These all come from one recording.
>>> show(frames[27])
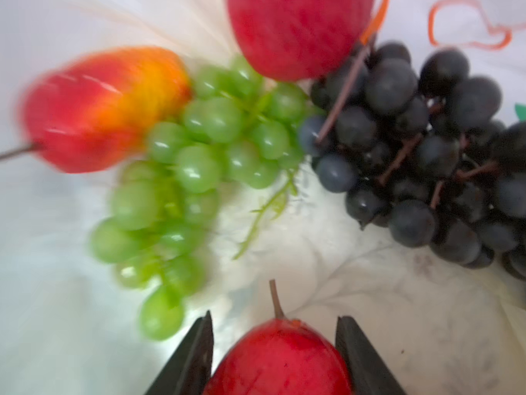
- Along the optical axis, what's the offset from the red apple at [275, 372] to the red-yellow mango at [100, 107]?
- The range offset of the red-yellow mango at [100, 107] beyond the red apple at [275, 372] is 1.6 inches.
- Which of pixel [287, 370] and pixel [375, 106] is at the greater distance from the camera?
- From the camera's viewpoint, the farther of pixel [287, 370] and pixel [375, 106] is pixel [375, 106].
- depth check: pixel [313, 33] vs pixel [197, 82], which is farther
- Between pixel [197, 82] and pixel [313, 33], the one that lies farther from the camera is pixel [197, 82].
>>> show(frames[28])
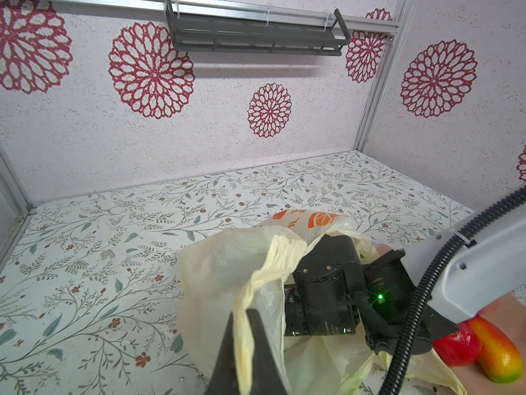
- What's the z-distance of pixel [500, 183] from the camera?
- The depth at pixel [500, 183] is 26.0 inches.
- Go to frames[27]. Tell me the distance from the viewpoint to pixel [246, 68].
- The depth of pixel [246, 68] is 4.9 inches.
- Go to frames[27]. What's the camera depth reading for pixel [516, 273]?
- Pixel [516, 273] is at a depth of 4.9 inches.
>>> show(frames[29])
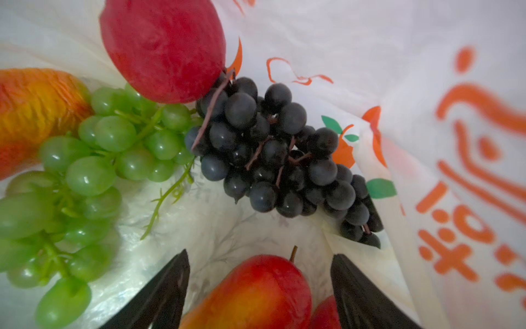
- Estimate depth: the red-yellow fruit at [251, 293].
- Seen from the camera, the red-yellow fruit at [251, 293] lies at a depth of 3.8 inches.
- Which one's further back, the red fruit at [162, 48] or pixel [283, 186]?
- Looking at the red fruit at [162, 48] and pixel [283, 186], the one further back is pixel [283, 186].
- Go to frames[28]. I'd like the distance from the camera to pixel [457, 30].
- In camera coordinates, pixel [457, 30] has a depth of 26.6 inches.
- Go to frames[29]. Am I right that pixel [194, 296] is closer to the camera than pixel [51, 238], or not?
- no
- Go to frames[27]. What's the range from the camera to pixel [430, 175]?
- Looking through the camera, pixel [430, 175] is about 4.1 inches away.
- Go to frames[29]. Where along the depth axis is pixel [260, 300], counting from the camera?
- Pixel [260, 300] is at a depth of 3.7 inches.
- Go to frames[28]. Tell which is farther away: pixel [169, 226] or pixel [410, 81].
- Given pixel [169, 226] and pixel [410, 81], the farther one from the lens is pixel [410, 81].
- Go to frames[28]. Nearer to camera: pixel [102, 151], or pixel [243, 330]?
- Looking at pixel [102, 151] and pixel [243, 330], the camera sits closer to pixel [243, 330].
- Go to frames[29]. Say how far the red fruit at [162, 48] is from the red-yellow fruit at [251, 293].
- The 3D distance between the red fruit at [162, 48] and the red-yellow fruit at [251, 293] comes to 4.7 inches.
